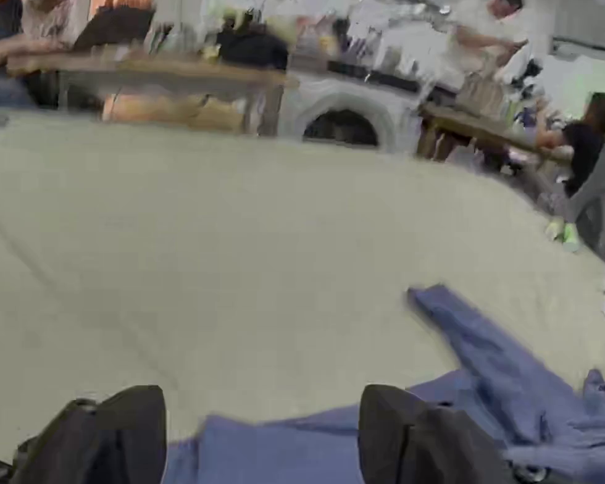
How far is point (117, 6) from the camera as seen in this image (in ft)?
3.015

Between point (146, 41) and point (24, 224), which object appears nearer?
point (24, 224)

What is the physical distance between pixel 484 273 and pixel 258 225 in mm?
419

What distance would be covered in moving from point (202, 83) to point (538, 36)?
6846 mm

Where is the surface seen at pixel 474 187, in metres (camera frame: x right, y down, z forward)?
(0.583, -0.178, 1.097)

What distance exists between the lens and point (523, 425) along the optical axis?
0.317 meters

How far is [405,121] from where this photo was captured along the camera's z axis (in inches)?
56.15

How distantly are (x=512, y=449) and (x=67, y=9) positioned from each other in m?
1.957

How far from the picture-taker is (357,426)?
0.944ft

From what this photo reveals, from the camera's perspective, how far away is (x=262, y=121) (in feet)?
4.574

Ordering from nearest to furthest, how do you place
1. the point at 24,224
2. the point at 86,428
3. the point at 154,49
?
the point at 86,428 → the point at 24,224 → the point at 154,49

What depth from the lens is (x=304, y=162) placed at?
88.2 cm

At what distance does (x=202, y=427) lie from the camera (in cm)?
25.3

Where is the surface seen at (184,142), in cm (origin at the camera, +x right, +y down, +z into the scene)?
(-29.3, -25.3, 83.0)

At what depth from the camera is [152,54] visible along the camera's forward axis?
1058 mm

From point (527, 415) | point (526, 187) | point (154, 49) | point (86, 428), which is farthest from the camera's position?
point (526, 187)

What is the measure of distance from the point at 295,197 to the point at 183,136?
40.6 cm

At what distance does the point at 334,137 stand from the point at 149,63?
800 mm

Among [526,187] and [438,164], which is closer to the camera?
[438,164]

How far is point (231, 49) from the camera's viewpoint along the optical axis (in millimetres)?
1134

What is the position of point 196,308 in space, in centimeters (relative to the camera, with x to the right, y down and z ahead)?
(-11.3, 7.2, 36.2)

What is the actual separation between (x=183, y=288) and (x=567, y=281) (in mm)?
798

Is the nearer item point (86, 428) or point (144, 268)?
point (86, 428)
